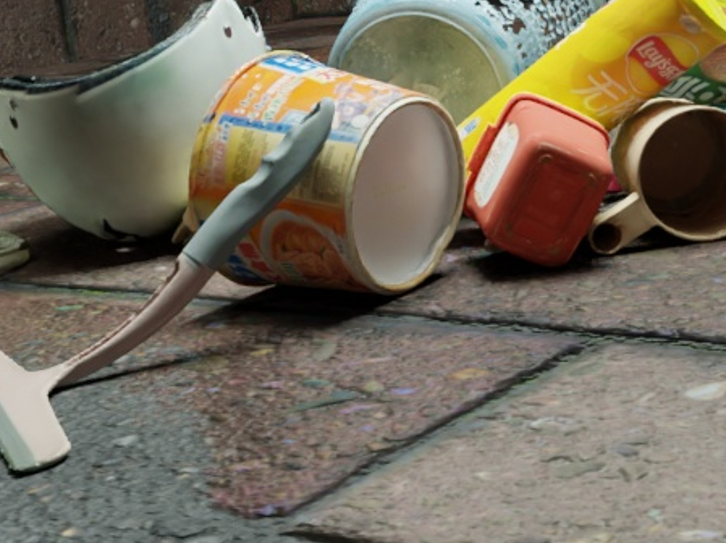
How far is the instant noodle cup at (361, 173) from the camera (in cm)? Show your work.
Opposite edges: (189, 172), (465, 172)
Actual size parallel to the image plane ≈ 16.9 cm
Size in pixels = 465 - 189 = 276 px
Focal length ≈ 1480 px
Depth = focal length × actual size / size in pixels = 1480 × 16.9 / 276 = 90.6 cm
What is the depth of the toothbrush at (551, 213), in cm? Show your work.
Opposite edges: (483, 229), (604, 207)
Actual size parallel to the image plane ≈ 8.5 cm
Size in pixels = √((604 - 483)² + (229 - 207)²) = 123 px
Depth = focal length × actual size / size in pixels = 1480 × 8.5 / 123 = 102.3 cm
